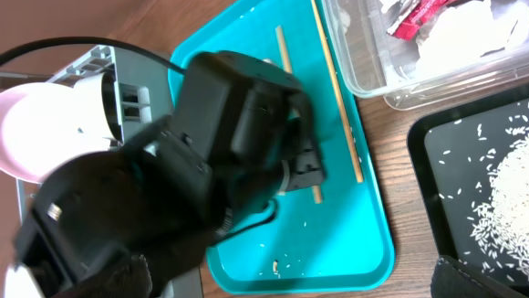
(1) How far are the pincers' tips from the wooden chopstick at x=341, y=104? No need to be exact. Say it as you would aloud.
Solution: twenty-nine centimetres
